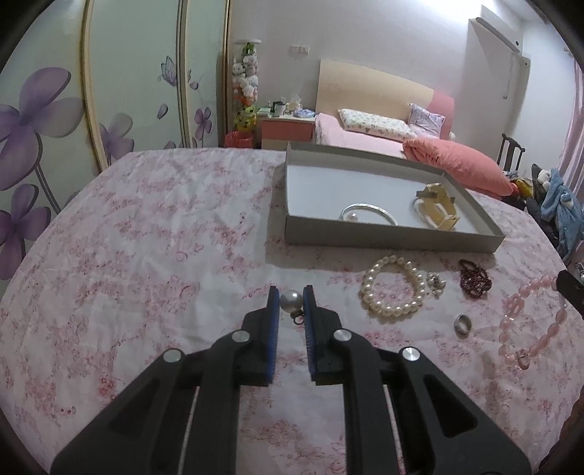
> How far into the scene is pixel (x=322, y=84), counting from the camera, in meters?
1.67 m
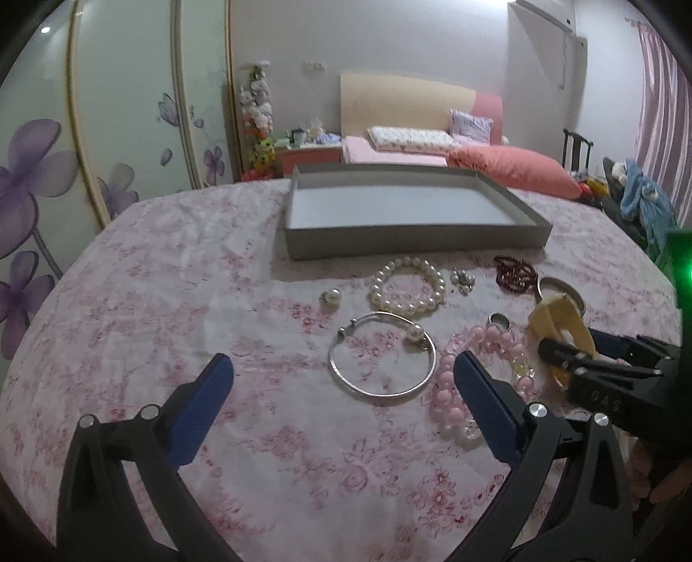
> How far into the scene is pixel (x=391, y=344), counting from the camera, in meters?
0.18 m
